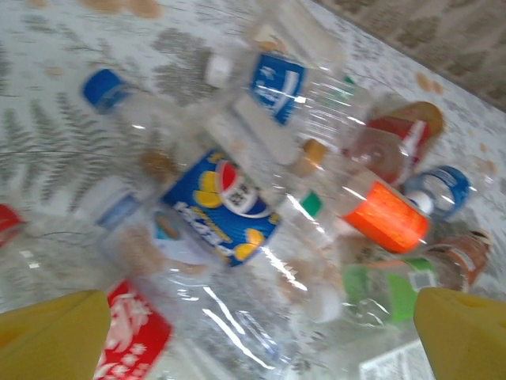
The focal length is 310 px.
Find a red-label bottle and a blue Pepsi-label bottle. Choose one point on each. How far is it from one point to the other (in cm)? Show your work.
Red-label bottle: pixel (130, 340), depth ≈ 16.6 cm
Blue Pepsi-label bottle: pixel (225, 207), depth ≈ 21.9 cm
Offset across the image ≈ 8.4 cm
Depth offset = 21.9 − 16.6 = 5.3 cm
Distance = √(offset across the image² + depth offset²) = √(8.4² + 5.3²) = 9.9 cm
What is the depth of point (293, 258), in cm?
30.2
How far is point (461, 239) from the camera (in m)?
0.38
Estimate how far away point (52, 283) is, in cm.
20.6
